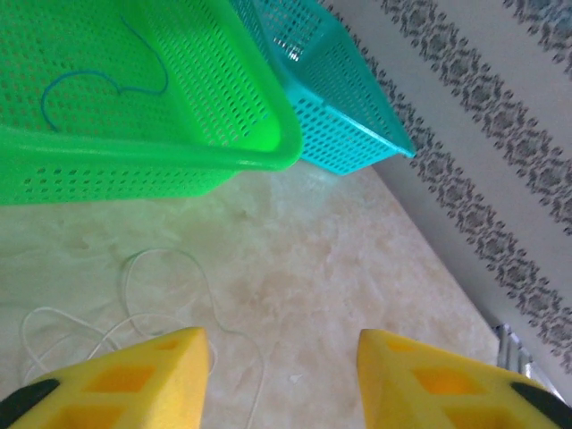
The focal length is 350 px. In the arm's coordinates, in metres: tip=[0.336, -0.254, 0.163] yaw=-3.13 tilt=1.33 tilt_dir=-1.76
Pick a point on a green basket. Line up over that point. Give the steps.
Green basket: pixel (223, 157)
Spot straight below the gripper: below the picture
Error right in the picture ≈ -0.007 m
Error up in the picture ≈ 0.132 m
Picture right, in the arm's axes = (cos(yaw), sin(yaw)) = (cos(-3.13), sin(-3.13)) = (-1.000, -0.012)
Picture up, in the arm's axes = (-sin(yaw), cos(yaw)) = (0.012, -1.000)
Move = error right × picture right + error up × picture up = -0.007 × (-1.000, -0.012) + 0.132 × (0.012, -1.000) = (0.009, -0.132) m
New position = tip + move = (0.336, -0.254) + (0.009, -0.132) = (0.345, -0.386) m
Length of the move = √(0.009² + (-0.132)²) = 0.132 m
Lined up before the move (within 0.02 m)? 0.132 ≥ 0.02, so no
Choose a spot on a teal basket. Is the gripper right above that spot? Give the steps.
Teal basket: pixel (349, 125)
Spot straight below the gripper: below the picture
Error right in the picture ≈ 0.131 m
Error up in the picture ≈ 0.319 m
Picture right, in the arm's axes = (cos(yaw), sin(yaw)) = (cos(-3.13), sin(-3.13)) = (-1.000, -0.012)
Picture up, in the arm's axes = (-sin(yaw), cos(yaw)) = (0.012, -1.000)
Move = error right × picture right + error up × picture up = 0.131 × (-1.000, -0.012) + 0.319 × (0.012, -1.000) = (-0.127, -0.321) m
New position = tip + move = (0.336, -0.254) + (-0.127, -0.321) = (0.209, -0.575) m
Length of the move = √((-0.127)² + (-0.321)²) = 0.345 m
Lined up (within 0.02 m)? 0.345 ≥ 0.02, so no
